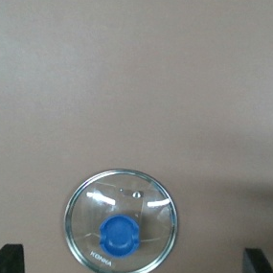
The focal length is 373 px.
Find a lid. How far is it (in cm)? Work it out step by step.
Pixel: (121, 222)
Endpoints: (65, 223), (176, 223)
Size in pixels = 176 - 65 = 111 px
Physical size ≈ 17.1 cm
Depth = focal length · physical size / size in pixels = 373 · 17.1 / 111 = 57.5 cm
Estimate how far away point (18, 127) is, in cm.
55.7
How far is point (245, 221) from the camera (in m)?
0.588
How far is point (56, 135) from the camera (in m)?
0.561
